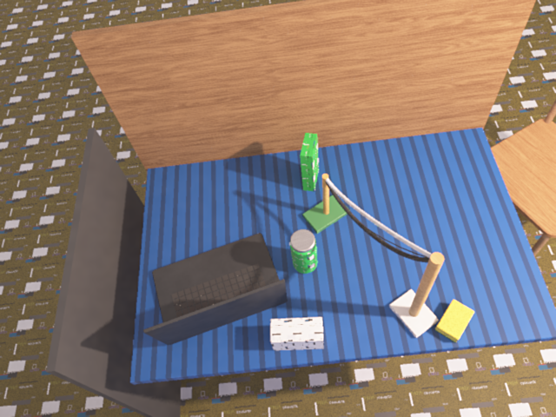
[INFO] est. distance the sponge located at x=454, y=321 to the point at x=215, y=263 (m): 0.67
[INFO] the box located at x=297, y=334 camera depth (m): 1.20
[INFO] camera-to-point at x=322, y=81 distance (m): 1.36
